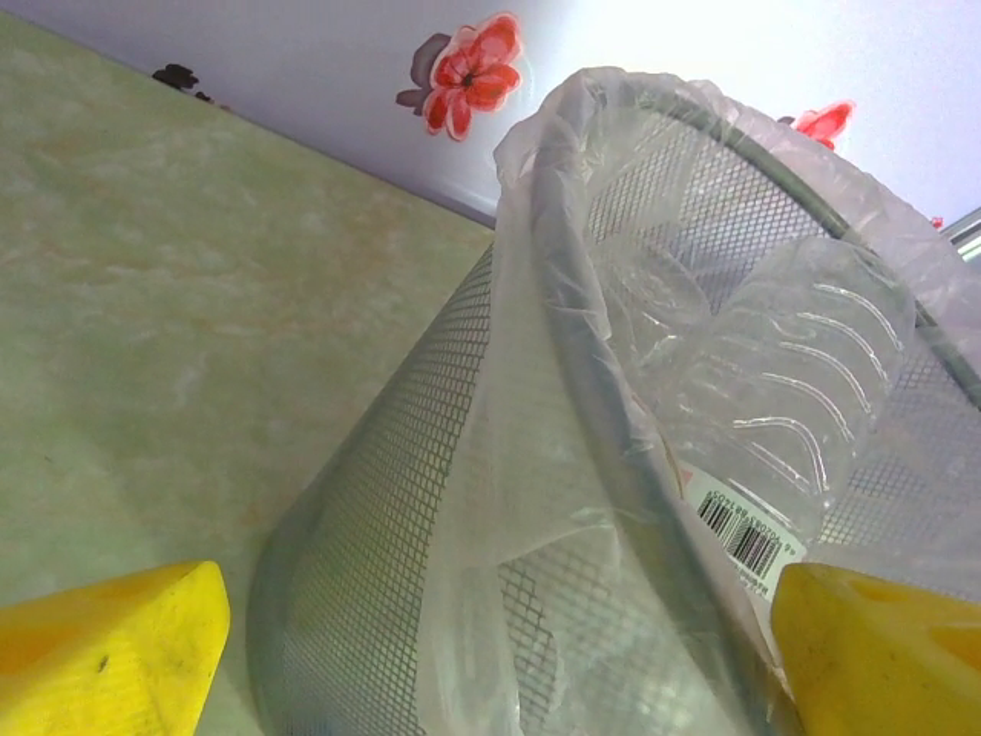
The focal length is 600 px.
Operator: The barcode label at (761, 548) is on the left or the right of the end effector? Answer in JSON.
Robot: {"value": "right"}
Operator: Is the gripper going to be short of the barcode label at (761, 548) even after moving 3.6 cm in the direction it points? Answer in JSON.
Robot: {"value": true}
